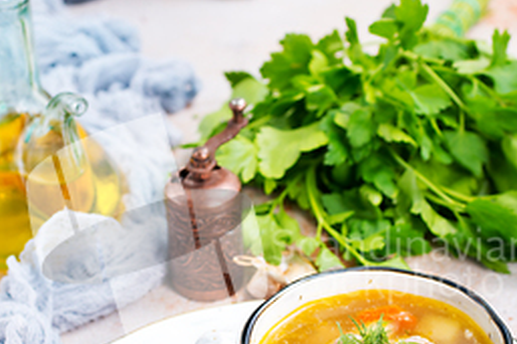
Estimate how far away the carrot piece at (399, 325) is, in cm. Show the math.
Endpoints: (386, 326), (416, 318)
Physical span ~ 2.2 cm
Apparent span = sqrt((416 - 386)**2 + (326 - 318)**2) = 31 px
Focal length ~ 880 px
Distance from the camera = focal length * physical span / apparent span = 880 * 2.2 / 31 = 62.5 cm
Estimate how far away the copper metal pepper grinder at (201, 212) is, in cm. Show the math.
Endpoints: (231, 100), (229, 296)
Physical span ~ 19.3 cm
Apparent span = sqrt((231 - 229)**2 + (296 - 100)**2) = 196 px
Distance from the camera = focal length * physical span / apparent span = 880 * 19.3 / 196 = 86.7 cm
